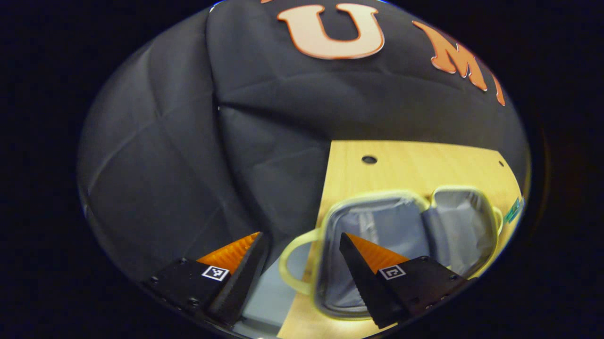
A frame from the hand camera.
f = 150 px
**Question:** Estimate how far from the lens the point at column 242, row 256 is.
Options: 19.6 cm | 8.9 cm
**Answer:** 8.9 cm

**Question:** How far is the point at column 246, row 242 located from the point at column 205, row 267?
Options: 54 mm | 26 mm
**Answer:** 54 mm

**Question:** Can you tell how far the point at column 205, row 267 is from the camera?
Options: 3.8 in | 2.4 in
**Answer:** 2.4 in

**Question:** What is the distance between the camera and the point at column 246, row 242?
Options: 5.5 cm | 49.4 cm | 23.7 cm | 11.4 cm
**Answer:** 11.4 cm

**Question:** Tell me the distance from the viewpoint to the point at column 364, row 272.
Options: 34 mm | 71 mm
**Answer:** 71 mm

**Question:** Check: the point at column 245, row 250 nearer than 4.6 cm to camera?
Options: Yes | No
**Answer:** No

